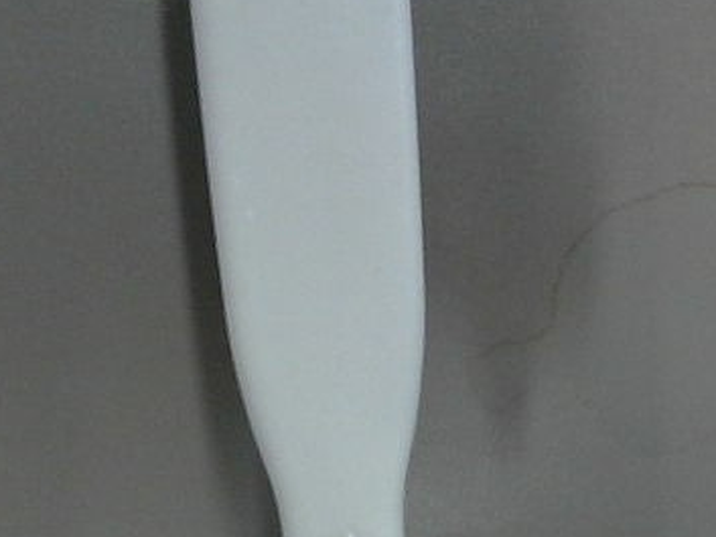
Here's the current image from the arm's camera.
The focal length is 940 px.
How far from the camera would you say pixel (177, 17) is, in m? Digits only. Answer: 0.219
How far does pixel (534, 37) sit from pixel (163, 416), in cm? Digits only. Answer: 12.8
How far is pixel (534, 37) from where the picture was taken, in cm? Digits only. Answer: 22.7
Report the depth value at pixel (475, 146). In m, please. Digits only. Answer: 0.228
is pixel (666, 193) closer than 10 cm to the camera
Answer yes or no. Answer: no
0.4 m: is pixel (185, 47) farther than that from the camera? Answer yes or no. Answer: no
